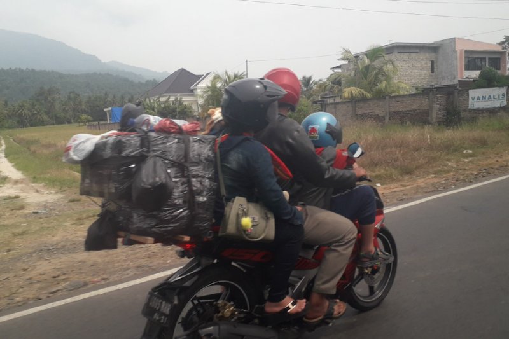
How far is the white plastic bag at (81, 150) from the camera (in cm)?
223.4
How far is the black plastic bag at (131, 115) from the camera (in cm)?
338.9
